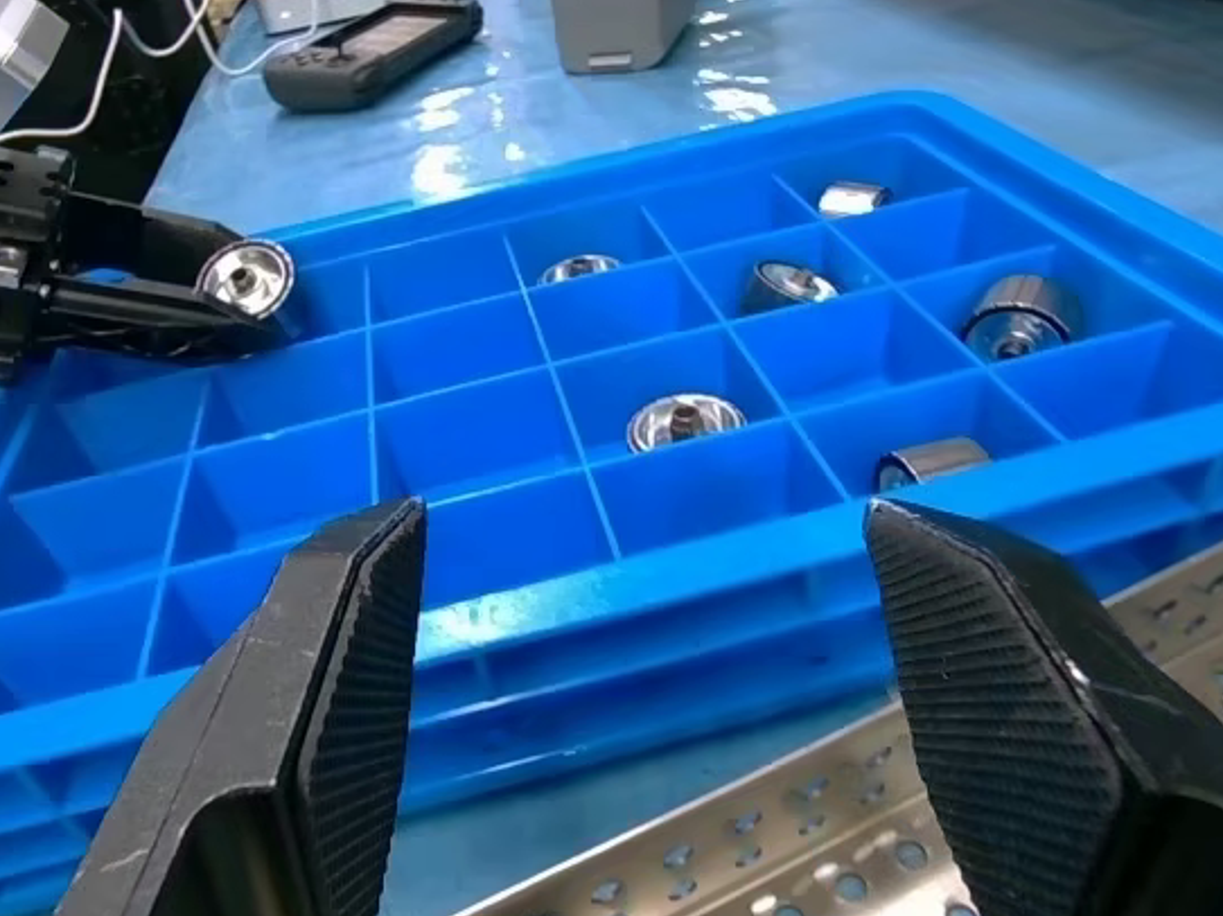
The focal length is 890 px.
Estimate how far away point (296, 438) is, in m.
0.247
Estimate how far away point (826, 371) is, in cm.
26.9
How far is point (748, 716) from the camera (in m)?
0.196
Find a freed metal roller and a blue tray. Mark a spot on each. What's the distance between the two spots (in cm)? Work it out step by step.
Freed metal roller: pixel (894, 463), depth ≈ 21.8 cm
Blue tray: pixel (100, 513), depth ≈ 25.1 cm
Gap in the image plane ≈ 21.2 cm
Depth gap = 25.1 − 21.8 = 3.3 cm
Total distance = √(gap in the image plane² + depth gap²) = √(21.2² + 3.3²) = 21.5 cm
